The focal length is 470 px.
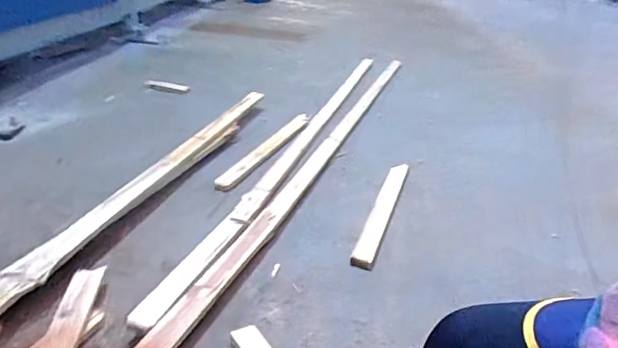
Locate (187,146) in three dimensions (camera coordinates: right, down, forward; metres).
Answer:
(-0.288, -0.065, 1.114)

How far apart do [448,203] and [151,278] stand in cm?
67.2

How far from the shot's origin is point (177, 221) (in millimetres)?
927

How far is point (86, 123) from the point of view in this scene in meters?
1.29

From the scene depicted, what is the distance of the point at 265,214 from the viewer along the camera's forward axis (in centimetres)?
93.2

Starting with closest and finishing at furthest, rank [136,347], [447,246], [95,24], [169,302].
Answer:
[136,347] → [169,302] → [447,246] → [95,24]

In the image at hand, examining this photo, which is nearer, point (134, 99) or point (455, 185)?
point (455, 185)

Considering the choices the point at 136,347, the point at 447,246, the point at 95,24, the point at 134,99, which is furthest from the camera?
the point at 95,24

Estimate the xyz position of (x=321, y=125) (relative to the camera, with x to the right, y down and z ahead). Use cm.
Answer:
(3.7, -14.3, 139.3)

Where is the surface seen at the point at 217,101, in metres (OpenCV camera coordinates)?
(-0.319, -0.254, 1.640)

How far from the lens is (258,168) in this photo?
1.10 meters

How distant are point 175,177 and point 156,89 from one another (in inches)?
24.92

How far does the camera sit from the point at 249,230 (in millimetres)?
877

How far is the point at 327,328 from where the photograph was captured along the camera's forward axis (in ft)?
2.34

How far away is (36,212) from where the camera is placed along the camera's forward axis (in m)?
0.93

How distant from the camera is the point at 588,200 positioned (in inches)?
54.62

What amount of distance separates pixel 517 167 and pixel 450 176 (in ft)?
0.79

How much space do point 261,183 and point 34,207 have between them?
457 millimetres

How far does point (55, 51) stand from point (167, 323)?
68.81 inches

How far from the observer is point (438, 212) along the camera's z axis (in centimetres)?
106.1

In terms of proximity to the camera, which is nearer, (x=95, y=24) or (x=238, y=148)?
(x=238, y=148)

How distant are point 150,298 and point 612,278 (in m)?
0.94

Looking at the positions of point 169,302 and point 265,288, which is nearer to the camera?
point 169,302
